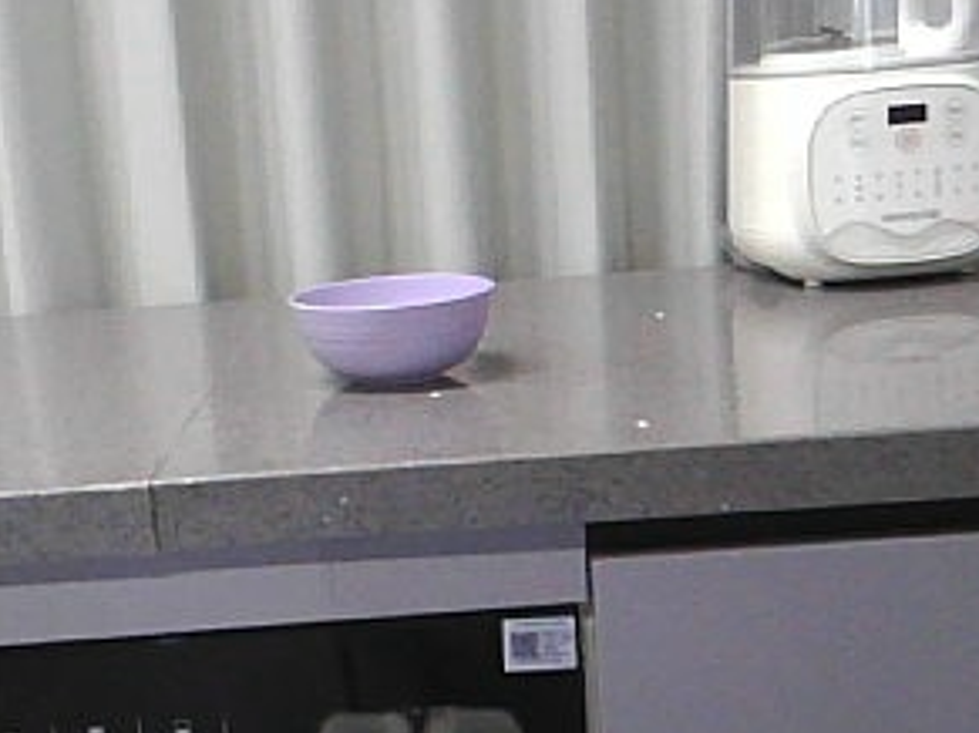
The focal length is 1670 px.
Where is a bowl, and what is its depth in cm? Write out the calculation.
Pixel: (381, 327)
Opposite edges: (301, 329), (482, 329)
Size in the image = 482 − 301 = 181 px
Actual size ≈ 11.4 cm
Depth = focal length × actual size ÷ size in the image = 1670 × 11.4 ÷ 181 = 105.2 cm
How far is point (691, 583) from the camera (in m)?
0.89
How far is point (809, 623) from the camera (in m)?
0.90
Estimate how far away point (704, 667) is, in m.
0.90
